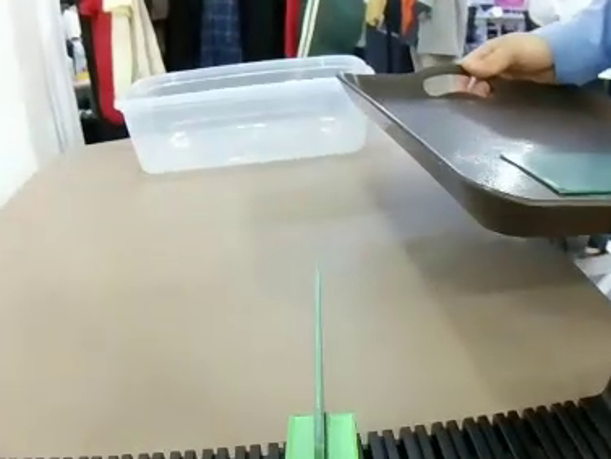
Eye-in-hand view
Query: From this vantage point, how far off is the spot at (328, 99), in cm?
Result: 69.7 cm
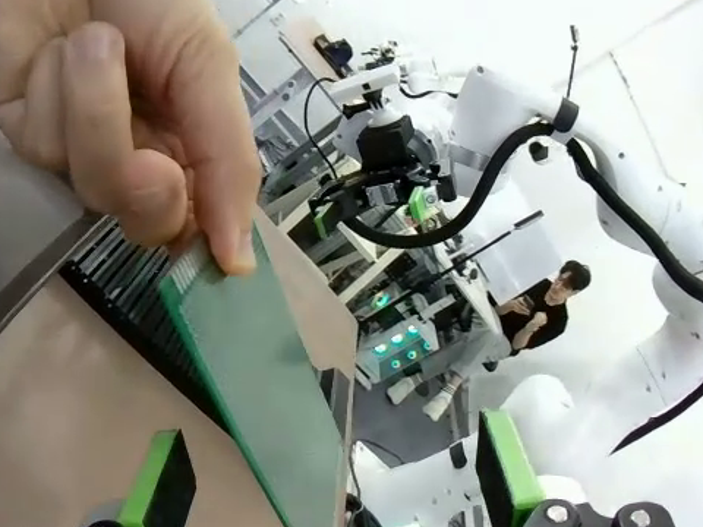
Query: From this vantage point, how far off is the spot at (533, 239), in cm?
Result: 229.9 cm
